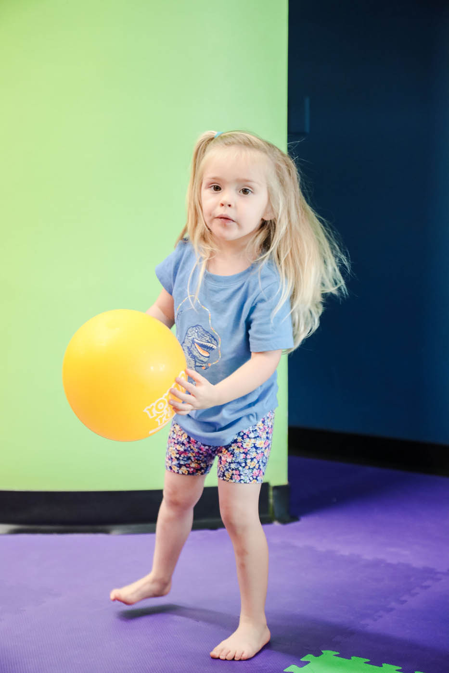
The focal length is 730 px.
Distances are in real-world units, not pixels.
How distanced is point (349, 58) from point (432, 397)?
181cm

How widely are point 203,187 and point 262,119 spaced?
1056 mm

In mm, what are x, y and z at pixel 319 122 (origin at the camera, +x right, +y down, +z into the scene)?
(511, -1149, 3902)

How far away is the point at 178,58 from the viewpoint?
2.59m

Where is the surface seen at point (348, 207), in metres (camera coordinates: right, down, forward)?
(0.65, -0.68, 3.85)

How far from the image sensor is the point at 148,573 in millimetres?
2225

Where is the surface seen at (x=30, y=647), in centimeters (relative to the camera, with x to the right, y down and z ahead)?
(-45, 73, 170)

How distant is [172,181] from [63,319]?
0.64m

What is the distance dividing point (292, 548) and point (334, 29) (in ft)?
8.98

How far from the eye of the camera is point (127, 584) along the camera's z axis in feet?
6.95

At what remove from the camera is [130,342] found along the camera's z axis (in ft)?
4.85

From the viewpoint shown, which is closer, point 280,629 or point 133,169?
point 280,629

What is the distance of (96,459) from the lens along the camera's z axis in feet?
8.71

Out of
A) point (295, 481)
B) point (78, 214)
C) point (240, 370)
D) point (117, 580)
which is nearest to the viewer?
point (240, 370)

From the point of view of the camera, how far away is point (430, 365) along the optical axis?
11.9 feet

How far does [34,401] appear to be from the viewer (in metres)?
2.65

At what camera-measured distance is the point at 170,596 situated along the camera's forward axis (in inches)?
80.6

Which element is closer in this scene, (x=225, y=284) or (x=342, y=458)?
(x=225, y=284)

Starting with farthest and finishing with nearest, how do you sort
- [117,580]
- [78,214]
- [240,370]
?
[78,214]
[117,580]
[240,370]

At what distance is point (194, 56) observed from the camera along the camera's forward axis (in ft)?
8.52

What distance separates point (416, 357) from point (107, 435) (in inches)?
97.7

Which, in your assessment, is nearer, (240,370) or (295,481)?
(240,370)

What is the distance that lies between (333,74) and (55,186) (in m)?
1.91
